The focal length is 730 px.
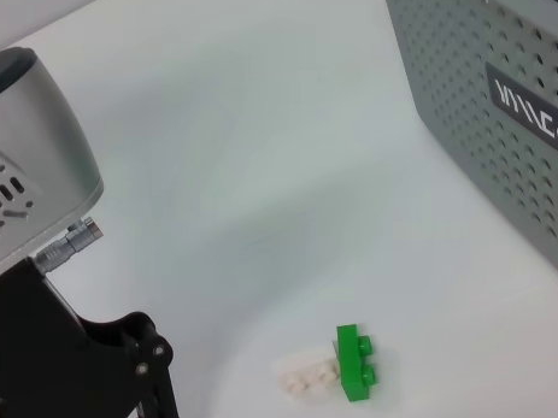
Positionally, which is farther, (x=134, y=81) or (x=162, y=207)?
(x=134, y=81)

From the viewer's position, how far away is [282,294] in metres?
0.391

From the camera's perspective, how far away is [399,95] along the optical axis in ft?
1.532

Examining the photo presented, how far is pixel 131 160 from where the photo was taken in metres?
0.518

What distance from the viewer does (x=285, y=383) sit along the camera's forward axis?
35.4cm

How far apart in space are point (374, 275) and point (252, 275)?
0.070 m

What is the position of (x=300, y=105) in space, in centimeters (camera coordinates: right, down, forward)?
(1.5, -7.1, 49.5)

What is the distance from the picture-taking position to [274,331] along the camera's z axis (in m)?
0.377

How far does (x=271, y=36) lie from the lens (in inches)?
22.32

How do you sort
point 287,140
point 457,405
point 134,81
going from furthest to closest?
point 134,81
point 287,140
point 457,405

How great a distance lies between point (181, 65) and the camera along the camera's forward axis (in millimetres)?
584

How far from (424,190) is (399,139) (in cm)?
4.7

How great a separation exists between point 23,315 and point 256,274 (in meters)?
0.182

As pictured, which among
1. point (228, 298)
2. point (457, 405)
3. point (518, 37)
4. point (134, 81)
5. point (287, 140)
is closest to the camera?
point (518, 37)

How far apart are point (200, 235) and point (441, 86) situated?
169 millimetres

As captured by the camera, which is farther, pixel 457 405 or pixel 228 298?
pixel 228 298

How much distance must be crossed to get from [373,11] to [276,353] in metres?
0.289

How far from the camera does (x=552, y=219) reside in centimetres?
32.1

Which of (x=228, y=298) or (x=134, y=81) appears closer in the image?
(x=228, y=298)

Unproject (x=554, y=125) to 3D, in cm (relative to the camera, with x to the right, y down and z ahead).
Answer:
(9.9, -3.0, 26.9)

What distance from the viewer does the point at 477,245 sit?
0.371 meters

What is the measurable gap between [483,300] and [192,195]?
20.1 centimetres

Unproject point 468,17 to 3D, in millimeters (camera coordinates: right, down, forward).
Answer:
(73, -74, 286)
